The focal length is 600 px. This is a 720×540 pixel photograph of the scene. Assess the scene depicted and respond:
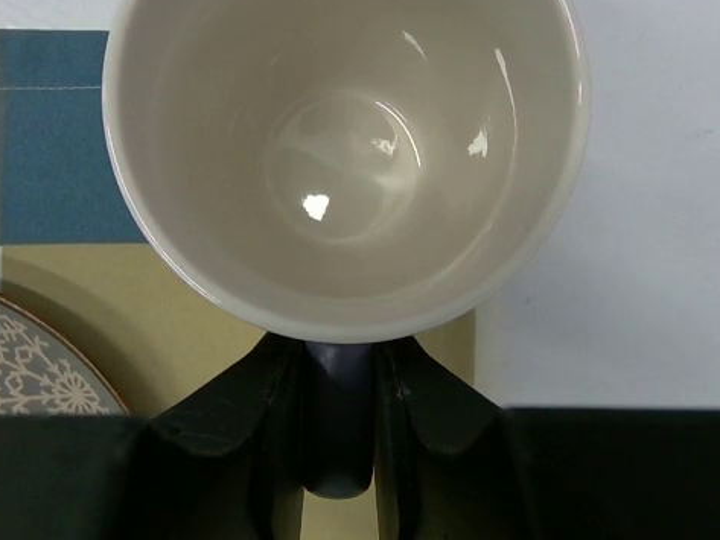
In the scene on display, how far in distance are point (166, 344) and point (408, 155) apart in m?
0.132

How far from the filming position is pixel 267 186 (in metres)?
0.137

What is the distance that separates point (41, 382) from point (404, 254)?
158 mm

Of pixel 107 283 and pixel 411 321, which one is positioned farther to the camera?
pixel 107 283

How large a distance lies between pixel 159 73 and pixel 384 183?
0.057 metres

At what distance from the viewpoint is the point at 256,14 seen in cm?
11.2

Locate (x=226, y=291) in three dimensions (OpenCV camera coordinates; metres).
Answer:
(-0.023, 0.004, 0.101)

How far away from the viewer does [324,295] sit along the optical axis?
0.374 feet

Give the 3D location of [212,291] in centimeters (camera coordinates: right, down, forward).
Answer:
(-2.5, 0.4, 10.1)

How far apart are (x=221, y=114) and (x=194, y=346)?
0.125 m

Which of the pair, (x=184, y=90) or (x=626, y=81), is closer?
(x=184, y=90)

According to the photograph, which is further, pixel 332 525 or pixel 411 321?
pixel 332 525

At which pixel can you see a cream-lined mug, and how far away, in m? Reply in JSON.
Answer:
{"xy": [344, 99], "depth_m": 0.137}

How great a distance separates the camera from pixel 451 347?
9.23 inches

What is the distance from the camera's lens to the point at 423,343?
0.232m

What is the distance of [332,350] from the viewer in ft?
0.386

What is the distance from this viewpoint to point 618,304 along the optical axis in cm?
24.2

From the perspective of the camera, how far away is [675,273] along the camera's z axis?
0.243m
